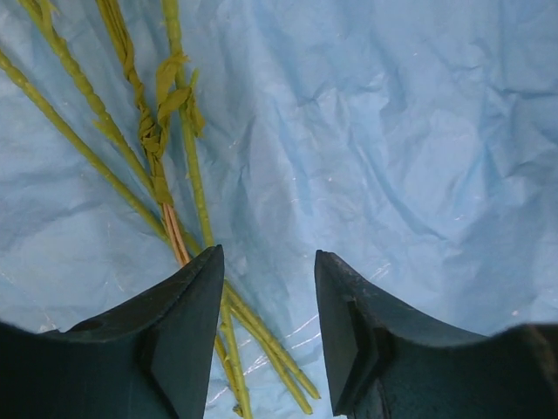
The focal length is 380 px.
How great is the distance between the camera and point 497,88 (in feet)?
0.626

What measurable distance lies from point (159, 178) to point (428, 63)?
142mm

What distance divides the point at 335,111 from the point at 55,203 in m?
0.145

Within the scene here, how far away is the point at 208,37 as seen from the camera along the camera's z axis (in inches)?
6.86

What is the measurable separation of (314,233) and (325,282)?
0.259ft

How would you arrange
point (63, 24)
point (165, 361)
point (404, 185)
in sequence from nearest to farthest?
point (165, 361)
point (63, 24)
point (404, 185)

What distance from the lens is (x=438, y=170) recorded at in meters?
0.197

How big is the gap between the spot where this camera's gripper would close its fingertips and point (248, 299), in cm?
5.9

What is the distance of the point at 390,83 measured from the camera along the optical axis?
0.615ft

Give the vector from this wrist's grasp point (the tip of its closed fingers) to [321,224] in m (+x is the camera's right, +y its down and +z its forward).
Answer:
(0.026, -0.012, 0.047)

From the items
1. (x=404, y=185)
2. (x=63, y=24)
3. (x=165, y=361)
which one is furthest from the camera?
(x=404, y=185)

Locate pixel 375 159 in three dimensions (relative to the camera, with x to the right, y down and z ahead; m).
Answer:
(0.050, -0.026, 0.195)

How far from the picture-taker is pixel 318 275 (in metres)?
0.136

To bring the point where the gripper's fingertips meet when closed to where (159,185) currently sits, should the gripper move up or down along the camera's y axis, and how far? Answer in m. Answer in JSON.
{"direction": "up", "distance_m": 0.031}

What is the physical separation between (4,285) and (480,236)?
247mm

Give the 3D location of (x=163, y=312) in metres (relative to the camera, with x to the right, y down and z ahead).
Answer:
(-0.026, 0.023, 0.082)

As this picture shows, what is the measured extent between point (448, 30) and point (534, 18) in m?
0.048

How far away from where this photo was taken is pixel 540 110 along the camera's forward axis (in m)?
0.196

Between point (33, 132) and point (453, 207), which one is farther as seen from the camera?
point (453, 207)

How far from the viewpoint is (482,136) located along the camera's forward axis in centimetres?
19.3

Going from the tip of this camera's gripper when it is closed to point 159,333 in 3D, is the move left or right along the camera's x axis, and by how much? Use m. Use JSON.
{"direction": "left", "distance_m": 0.018}

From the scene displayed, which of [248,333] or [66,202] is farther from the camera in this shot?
[248,333]

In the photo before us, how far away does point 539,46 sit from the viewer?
19.2 cm

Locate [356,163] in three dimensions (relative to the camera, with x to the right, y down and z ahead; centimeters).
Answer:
(4.0, -2.4, 19.4)

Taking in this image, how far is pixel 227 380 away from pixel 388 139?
15.7 centimetres

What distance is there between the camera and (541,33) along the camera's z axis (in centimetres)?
19.2
